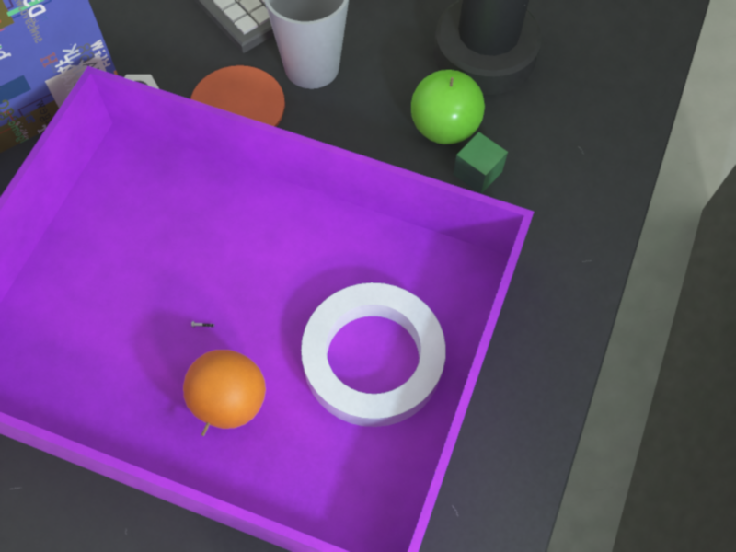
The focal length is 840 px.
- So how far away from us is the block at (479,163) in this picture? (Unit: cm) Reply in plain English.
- Depth: 74.1 centimeters.
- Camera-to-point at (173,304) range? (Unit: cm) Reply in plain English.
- Roughly 71.1 centimeters.
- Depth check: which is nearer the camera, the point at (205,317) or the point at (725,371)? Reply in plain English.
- That would be the point at (205,317).
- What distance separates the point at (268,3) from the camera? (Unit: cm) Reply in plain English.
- 72.7 centimeters, roughly.
